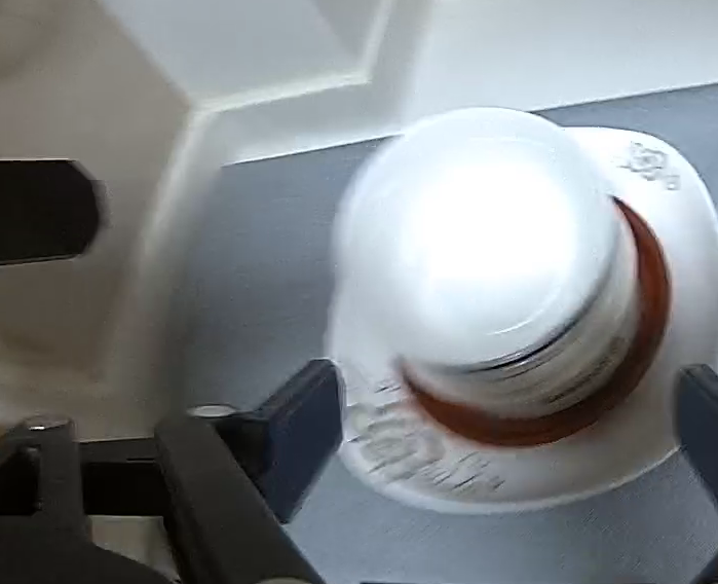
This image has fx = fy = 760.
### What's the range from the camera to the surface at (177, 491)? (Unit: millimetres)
82

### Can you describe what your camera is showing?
A round container with a white lid sits on a white dish with a reddish-brown ring, on a grey surface between dark gripper fingers.

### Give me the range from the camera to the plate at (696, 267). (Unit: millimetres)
329

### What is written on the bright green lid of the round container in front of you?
The lid on the round container is white, not green, and no writing can be made out on top of it.

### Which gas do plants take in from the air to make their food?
Carbon dioxide

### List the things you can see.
White-lidded container, white dish, grey surface, dark gripper parts, pale walls or panels

